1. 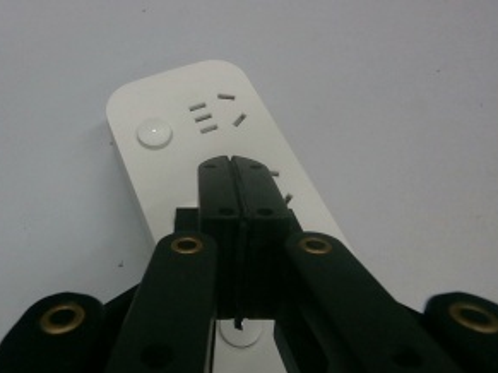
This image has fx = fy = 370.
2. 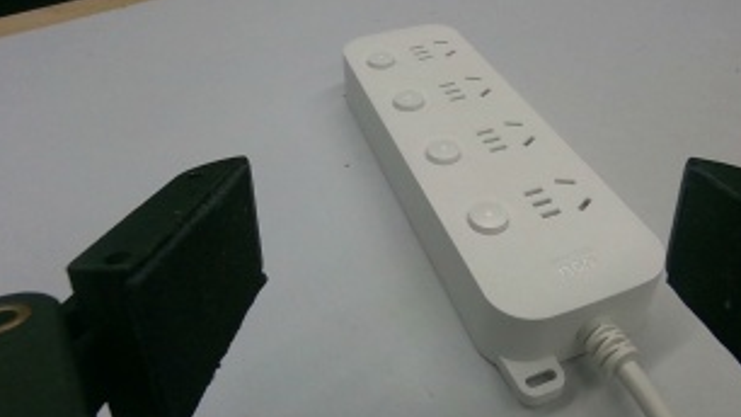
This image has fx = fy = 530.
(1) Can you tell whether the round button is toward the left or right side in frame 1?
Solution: left
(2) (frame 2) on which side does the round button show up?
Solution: right
